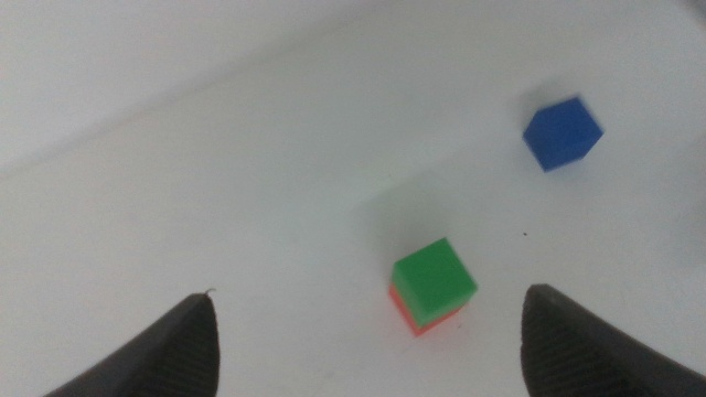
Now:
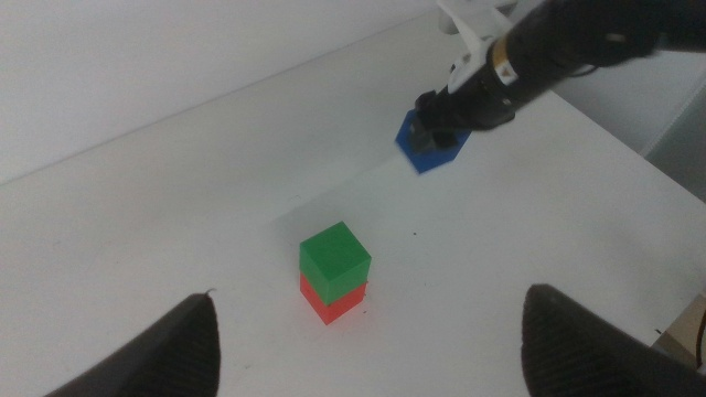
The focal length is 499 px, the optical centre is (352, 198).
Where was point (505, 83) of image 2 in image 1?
moved
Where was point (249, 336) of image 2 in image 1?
[331, 342]
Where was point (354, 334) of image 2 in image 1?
[447, 353]
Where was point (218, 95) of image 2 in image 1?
[305, 40]
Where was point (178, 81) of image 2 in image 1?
[261, 27]
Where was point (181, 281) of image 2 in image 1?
[261, 270]
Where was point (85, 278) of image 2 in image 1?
[163, 257]
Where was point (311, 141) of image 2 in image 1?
[409, 105]
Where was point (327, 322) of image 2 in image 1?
[416, 334]
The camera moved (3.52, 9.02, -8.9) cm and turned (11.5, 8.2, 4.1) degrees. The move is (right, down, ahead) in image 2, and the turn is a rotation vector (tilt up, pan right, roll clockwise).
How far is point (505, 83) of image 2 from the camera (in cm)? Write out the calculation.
Same point in image 1: it moved, so can't triangulate
Depth by eye ≈ 36.8 cm
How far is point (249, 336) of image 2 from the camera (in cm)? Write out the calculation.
Same point in image 1: (331, 342)
Lens distortion: small
Without the rotation = (331, 342) rotated by (-11.5, -8.2, -4.1) degrees = (269, 466)
Shift in y = 466 - 336 = 130 px
Pixels from centre = 466 - 198 = 268 px
Depth = (focal length * move down - pixels from centre * move ahead) / shift = (499 * 9.02 - 268 * (-8.9)) / 130 = (4500.98 - (-2385.2)) / 130 = 6886.18 / 130 = 53.0 cm
